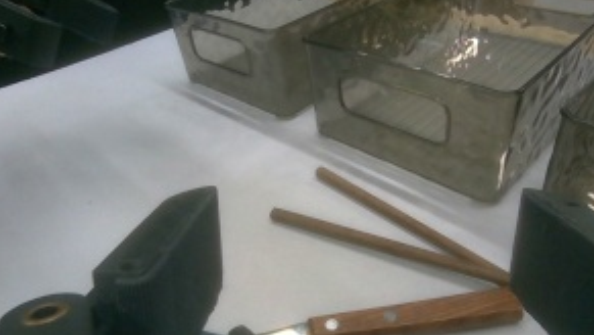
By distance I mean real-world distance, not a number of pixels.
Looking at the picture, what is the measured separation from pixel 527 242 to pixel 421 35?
1.199 ft

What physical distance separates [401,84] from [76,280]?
0.219 m

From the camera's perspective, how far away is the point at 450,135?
0.253 metres

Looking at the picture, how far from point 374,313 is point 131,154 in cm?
24.6

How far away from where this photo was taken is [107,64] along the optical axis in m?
0.522

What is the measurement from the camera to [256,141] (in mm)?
353

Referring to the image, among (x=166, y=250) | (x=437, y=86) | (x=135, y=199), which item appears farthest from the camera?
(x=135, y=199)

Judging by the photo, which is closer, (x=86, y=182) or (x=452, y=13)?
(x=86, y=182)

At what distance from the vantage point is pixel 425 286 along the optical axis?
0.221 m

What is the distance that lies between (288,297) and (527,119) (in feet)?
0.534

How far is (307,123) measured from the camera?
0.365 meters

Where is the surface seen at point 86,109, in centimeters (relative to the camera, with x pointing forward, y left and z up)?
(43.6, 19.9, 5.5)

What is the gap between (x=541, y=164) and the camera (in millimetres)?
284

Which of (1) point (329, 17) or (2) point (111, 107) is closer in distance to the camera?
(1) point (329, 17)

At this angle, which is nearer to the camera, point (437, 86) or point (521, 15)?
point (437, 86)

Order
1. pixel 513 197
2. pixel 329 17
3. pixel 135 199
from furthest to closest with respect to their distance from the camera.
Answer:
pixel 329 17 > pixel 135 199 > pixel 513 197

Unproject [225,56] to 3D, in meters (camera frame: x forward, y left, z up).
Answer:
(0.389, 0.060, 0.095)

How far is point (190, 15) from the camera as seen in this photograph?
395 mm

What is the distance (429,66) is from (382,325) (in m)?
0.292

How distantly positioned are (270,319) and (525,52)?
1.188 ft

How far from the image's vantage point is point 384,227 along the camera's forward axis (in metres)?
0.259

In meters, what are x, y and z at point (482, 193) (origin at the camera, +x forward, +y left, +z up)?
(0.257, -0.111, -0.015)

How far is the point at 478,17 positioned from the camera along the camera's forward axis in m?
0.467
